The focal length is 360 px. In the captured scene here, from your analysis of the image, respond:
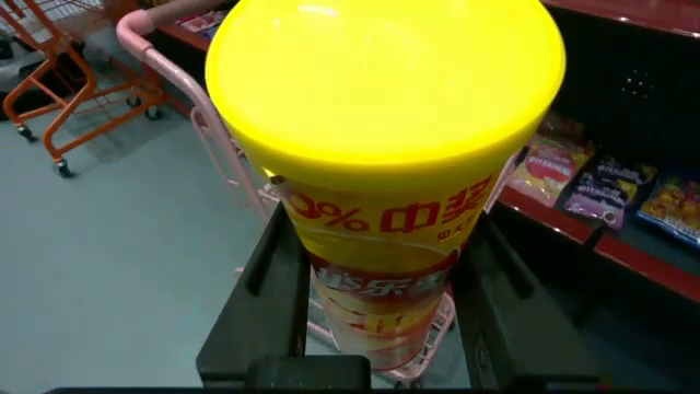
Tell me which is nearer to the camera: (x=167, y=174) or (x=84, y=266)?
(x=84, y=266)

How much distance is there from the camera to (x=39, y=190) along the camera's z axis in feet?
5.064

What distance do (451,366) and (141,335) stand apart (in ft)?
3.129

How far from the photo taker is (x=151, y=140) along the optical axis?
1.732m

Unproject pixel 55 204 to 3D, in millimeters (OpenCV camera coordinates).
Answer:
(-1265, 0, 1492)

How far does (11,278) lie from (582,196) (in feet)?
5.926

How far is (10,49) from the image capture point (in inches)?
73.97

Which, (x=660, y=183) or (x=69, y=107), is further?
(x=69, y=107)

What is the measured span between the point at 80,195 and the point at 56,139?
424 mm

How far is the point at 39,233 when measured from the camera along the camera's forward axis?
4.549 feet

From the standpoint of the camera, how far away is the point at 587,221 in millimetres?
746

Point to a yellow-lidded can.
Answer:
[382, 89]

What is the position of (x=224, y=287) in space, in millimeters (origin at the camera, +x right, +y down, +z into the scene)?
(-431, 283, 1202)

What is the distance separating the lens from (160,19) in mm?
546

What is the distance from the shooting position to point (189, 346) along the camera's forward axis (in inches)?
42.21

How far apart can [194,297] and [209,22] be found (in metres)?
1.072

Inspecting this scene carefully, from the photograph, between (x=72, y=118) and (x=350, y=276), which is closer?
(x=350, y=276)

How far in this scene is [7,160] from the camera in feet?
5.533
